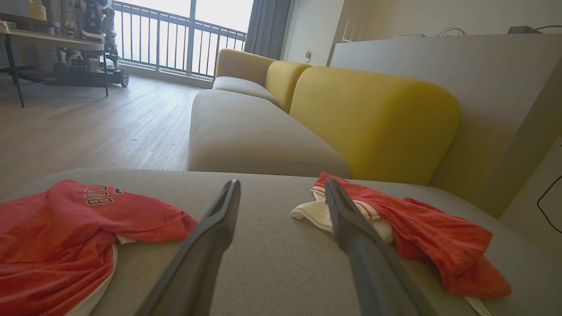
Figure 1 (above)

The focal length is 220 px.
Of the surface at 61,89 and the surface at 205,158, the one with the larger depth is the surface at 61,89.
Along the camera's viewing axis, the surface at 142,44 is 2.8 m out.
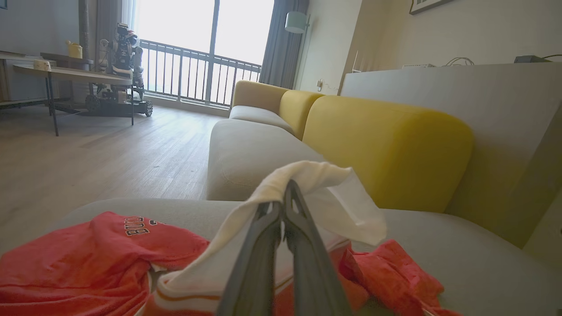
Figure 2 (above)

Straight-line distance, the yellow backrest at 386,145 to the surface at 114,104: 2.5 m.
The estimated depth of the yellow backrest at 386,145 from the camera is 0.8 m.
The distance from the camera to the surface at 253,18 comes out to 3.1 m.
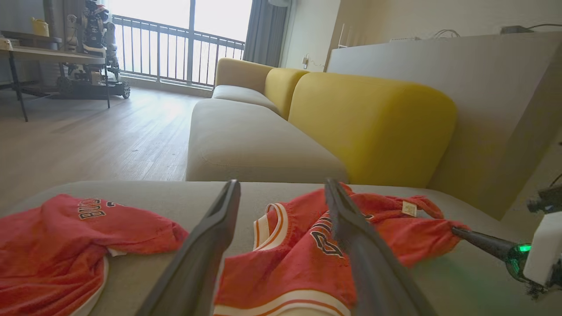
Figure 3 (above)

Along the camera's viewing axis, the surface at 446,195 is 0.7 m out.
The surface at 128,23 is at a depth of 2.7 m.
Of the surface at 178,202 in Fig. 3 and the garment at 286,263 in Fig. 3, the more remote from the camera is the surface at 178,202 in Fig. 3.
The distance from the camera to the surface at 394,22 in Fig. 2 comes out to 1.6 m.
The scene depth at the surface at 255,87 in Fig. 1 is 2.0 m.
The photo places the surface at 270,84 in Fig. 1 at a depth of 2.2 m.
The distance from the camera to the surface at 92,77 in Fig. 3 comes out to 2.0 m.
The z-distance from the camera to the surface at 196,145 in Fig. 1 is 0.7 m.
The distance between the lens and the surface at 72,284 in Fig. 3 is 0.2 m.
